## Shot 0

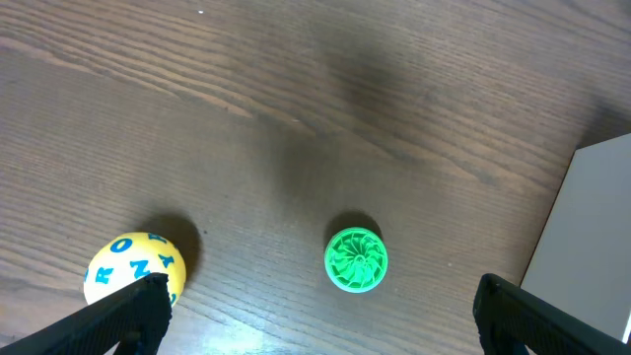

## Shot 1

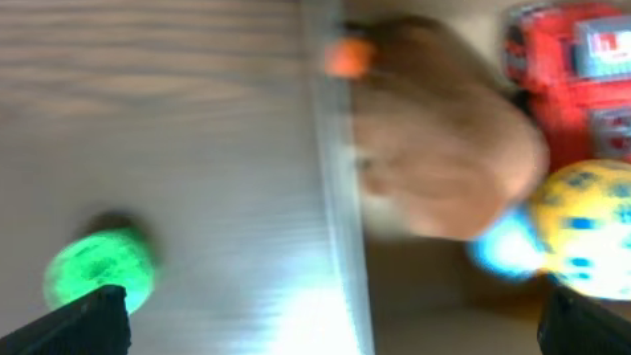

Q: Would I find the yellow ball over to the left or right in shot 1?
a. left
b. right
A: b.
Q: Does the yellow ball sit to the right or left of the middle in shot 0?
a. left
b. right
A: a.
